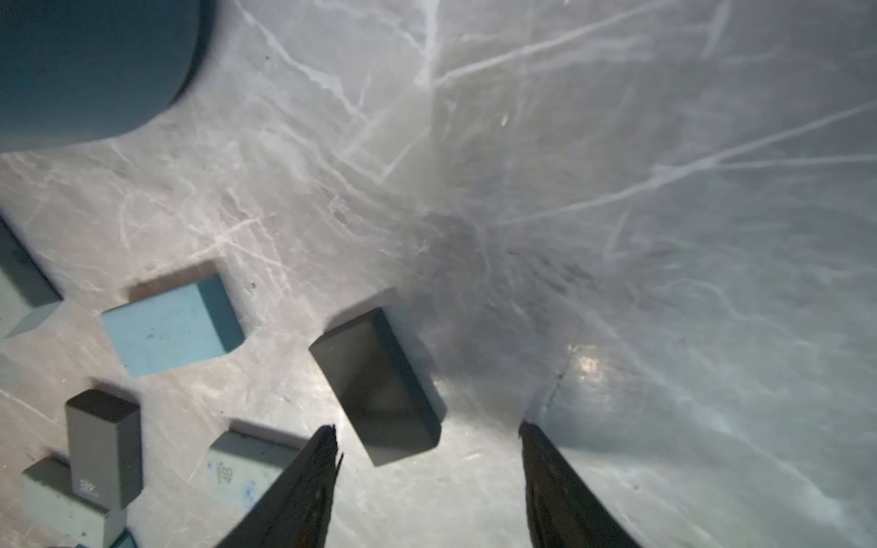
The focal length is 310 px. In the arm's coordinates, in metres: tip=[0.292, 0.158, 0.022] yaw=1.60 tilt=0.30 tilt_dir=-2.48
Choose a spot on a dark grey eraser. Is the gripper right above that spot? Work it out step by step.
Dark grey eraser: pixel (374, 384)
Where the gripper would land: (431, 440)
Offset right in the image: about -0.019 m
Offset up in the image: about 0.017 m
Image right, in the arm's axes = (cos(yaw), sin(yaw)) = (cos(1.60), sin(1.60)) = (-0.029, 1.000)
Image up, in the arm's axes = (-sin(yaw), cos(yaw)) = (-1.000, -0.029)
Move = offset right * image right + offset up * image up = -0.019 * (-0.029, 1.000) + 0.017 * (-1.000, -0.029) = (-0.016, -0.019) m
New position = tip + move = (0.292, 0.158) + (-0.016, -0.019) = (0.276, 0.139) m
Distance to move = sqrt((-0.016)^2 + (-0.019)^2) = 0.025 m
Lined up (within 0.02 m)? 0.025 >= 0.02, so no
